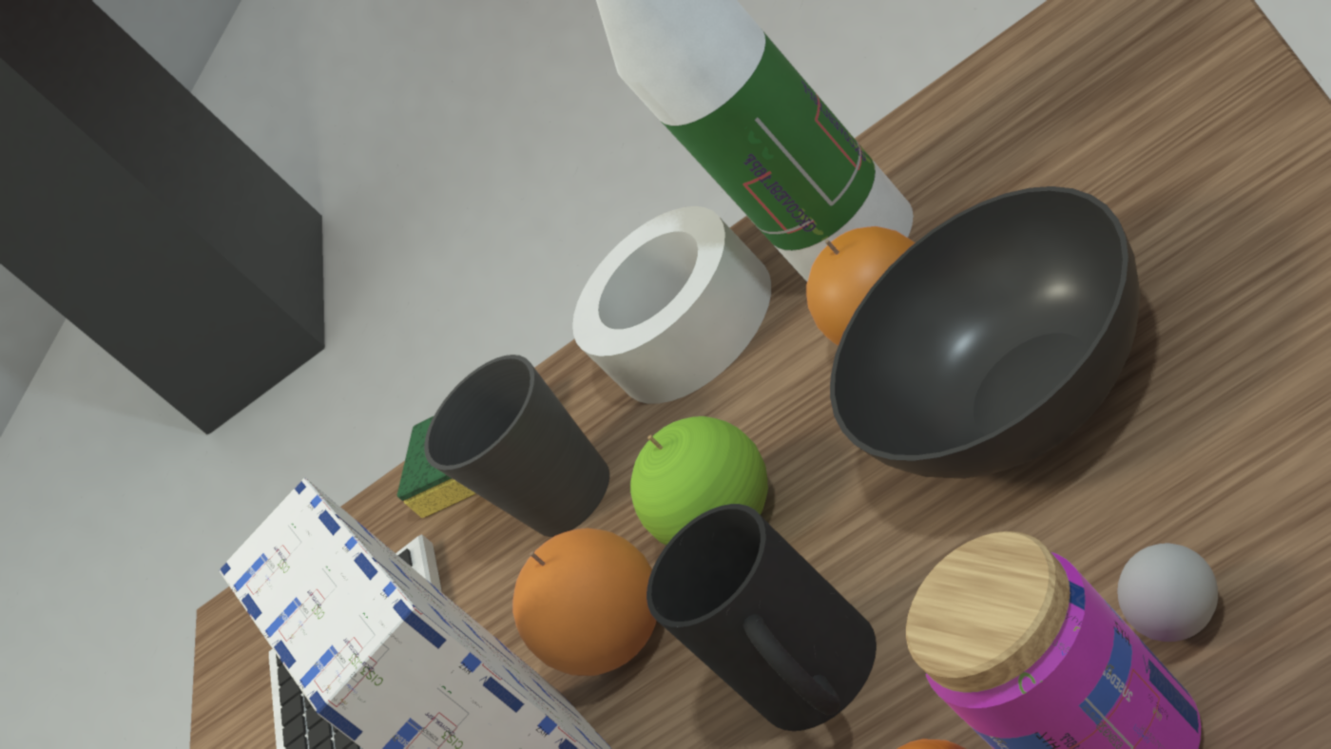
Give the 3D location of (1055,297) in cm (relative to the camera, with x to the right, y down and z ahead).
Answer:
(20.3, -4.0, 118.4)

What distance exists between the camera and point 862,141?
1415 mm

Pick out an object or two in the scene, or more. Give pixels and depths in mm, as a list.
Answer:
- cup (528, 457): 1303 mm
- mug (767, 623): 1068 mm

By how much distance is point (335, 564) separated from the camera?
1.07 metres

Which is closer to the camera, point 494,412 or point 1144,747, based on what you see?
point 1144,747

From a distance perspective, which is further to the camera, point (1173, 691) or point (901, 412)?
point (901, 412)

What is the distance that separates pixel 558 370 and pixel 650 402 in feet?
0.37

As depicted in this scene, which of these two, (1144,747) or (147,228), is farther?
(147,228)

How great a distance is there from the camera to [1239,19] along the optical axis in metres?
1.25

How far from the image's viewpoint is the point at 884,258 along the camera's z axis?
122.1cm

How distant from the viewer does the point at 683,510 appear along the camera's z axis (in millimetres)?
1201

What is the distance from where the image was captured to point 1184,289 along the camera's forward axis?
1.14m

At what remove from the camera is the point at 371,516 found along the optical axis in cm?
150.3

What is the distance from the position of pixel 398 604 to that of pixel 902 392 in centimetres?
31.6

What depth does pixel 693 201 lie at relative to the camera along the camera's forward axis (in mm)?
2901

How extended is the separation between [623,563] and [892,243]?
22.5 centimetres

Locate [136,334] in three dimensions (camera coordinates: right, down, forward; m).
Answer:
(-0.752, -0.057, 3.231)

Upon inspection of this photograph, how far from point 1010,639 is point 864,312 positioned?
1.122 ft
